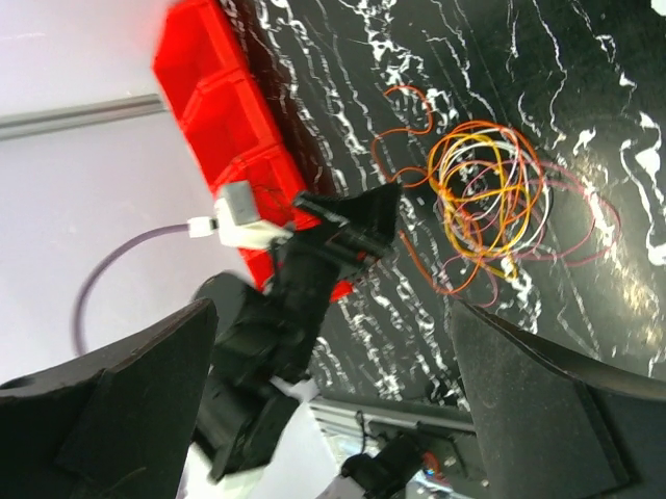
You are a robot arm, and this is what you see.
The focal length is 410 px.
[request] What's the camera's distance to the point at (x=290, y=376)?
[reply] 36.5 centimetres
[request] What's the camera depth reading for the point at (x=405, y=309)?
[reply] 57.1 centimetres
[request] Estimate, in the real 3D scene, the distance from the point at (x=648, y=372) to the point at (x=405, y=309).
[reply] 28.0 centimetres
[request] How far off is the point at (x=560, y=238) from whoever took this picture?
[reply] 37.6 centimetres
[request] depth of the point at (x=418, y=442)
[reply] 65.8 centimetres
